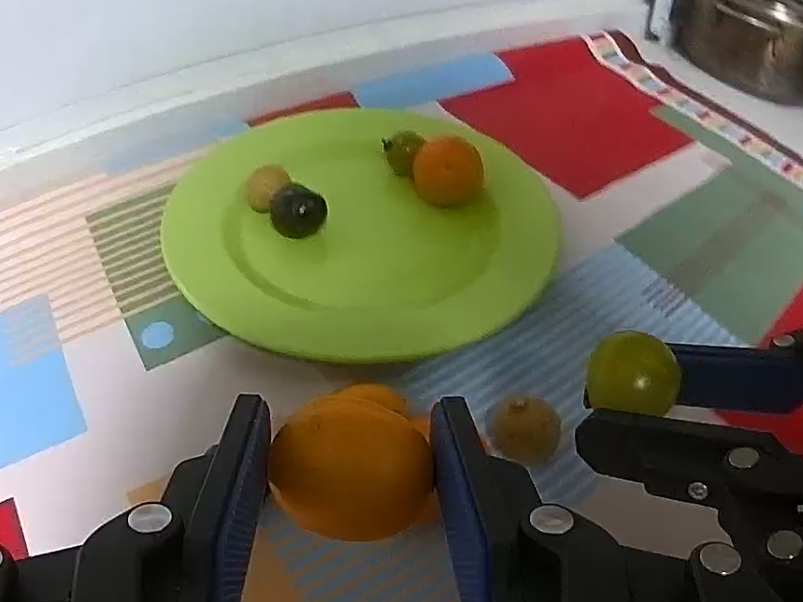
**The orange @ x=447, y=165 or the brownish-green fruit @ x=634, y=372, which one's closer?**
The brownish-green fruit.

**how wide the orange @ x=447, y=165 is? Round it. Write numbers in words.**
Four centimetres.

